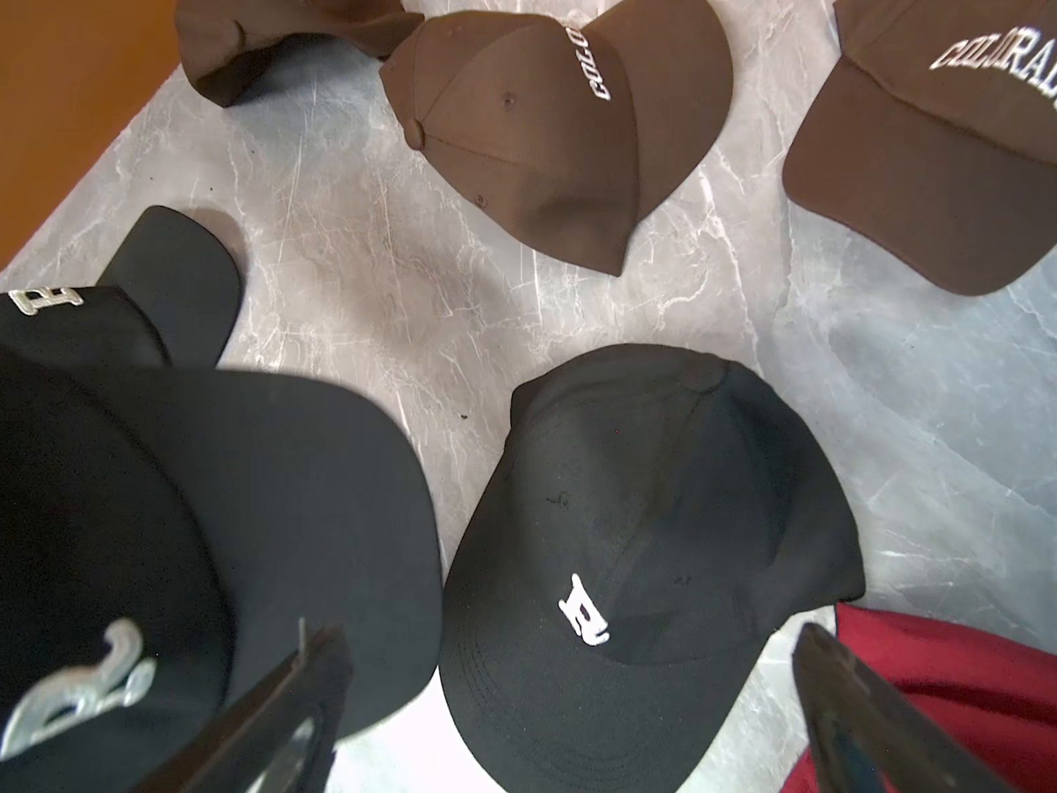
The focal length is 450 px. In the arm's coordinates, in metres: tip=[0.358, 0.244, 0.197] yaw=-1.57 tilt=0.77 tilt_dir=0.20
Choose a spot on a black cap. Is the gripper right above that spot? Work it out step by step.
Black cap: pixel (661, 528)
Spot straight below the gripper: (616, 594)
Gap right in the picture ≈ 0.020 m
Gap up in the picture ≈ 0.024 m
Picture right, in the arm's axes = (cos(yaw), sin(yaw)) = (cos(-1.57), sin(-1.57)) = (0.001, -1.000)
Picture up, in the arm's axes = (-sin(yaw), cos(yaw)) = (1.000, 0.001)
Move = gap right · picture right + gap up · picture up = 0.020 · (0.001, -1.000) + 0.024 · (1.000, 0.001) = (0.024, -0.020) m
Target = tip + move = (0.358, 0.244) + (0.024, -0.020) = (0.382, 0.224) m
Distance to move = √(0.024² + (-0.020)²) = 0.031 m
Lined up (within 0.02 m)? 0.031 ≥ 0.02, so no
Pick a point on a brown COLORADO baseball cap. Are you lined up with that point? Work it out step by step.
Brown COLORADO baseball cap: pixel (983, 112)
Spot straight below the gripper: (616, 594)
Gap right in the picture ≈ 0.200 m
Gap up in the picture ≈ 0.227 m
Picture right, in the arm's axes = (cos(yaw), sin(yaw)) = (cos(-1.57), sin(-1.57)) = (0.001, -1.000)
Picture up, in the arm's axes = (-sin(yaw), cos(yaw)) = (1.000, 0.001)
Move = gap right · picture right + gap up · picture up = 0.200 · (0.001, -1.000) + 0.227 · (1.000, 0.001) = (0.227, -0.200) m
Target = tip + move = (0.358, 0.244) + (0.227, -0.200) = (0.585, 0.044) m
Distance to move = √(0.227² + (-0.200)²) = 0.303 m
Lined up (within 0.02 m)? 0.303 ≥ 0.02, so no
